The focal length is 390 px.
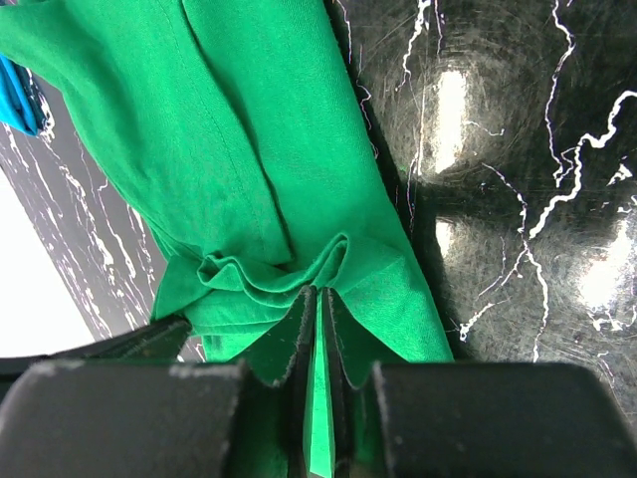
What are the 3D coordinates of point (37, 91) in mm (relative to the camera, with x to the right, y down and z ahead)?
(-241, -128, 325)

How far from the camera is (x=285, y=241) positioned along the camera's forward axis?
0.20 metres

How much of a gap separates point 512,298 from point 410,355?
87mm

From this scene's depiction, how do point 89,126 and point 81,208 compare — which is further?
point 81,208

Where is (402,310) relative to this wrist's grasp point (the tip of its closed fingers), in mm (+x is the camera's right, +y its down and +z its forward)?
(35, 9, 15)

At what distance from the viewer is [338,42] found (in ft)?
0.47

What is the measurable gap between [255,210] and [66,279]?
0.55 m

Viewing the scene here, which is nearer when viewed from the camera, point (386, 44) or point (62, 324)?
point (386, 44)

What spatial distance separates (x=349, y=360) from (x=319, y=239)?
110mm

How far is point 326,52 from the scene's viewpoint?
0.14m

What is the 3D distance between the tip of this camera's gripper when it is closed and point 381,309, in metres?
0.03

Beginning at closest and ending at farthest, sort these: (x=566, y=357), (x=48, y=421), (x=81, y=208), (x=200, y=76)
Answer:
1. (x=48, y=421)
2. (x=566, y=357)
3. (x=200, y=76)
4. (x=81, y=208)

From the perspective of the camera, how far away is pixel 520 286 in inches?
5.69

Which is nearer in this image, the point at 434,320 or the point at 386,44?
the point at 386,44

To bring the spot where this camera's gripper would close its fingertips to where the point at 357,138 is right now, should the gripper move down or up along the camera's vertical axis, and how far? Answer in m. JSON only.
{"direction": "up", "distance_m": 0.059}

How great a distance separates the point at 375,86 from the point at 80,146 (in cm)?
29.3

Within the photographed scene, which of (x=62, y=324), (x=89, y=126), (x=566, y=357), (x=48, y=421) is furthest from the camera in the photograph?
(x=62, y=324)

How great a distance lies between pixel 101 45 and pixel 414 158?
0.18m

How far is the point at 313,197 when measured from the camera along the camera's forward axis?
17.6cm

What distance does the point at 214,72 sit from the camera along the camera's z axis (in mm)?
169

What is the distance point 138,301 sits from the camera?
43.1cm

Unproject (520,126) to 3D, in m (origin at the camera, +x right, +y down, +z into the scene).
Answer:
(0.061, -0.036, 0.119)

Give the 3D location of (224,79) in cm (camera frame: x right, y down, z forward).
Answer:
(-4.3, -7.2, 17.0)

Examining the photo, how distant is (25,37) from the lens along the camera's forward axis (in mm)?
205

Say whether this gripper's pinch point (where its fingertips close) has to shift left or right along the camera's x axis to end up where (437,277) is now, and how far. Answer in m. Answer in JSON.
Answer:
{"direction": "right", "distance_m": 0.051}

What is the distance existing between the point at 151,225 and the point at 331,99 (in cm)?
17.1

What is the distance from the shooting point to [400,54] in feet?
0.43
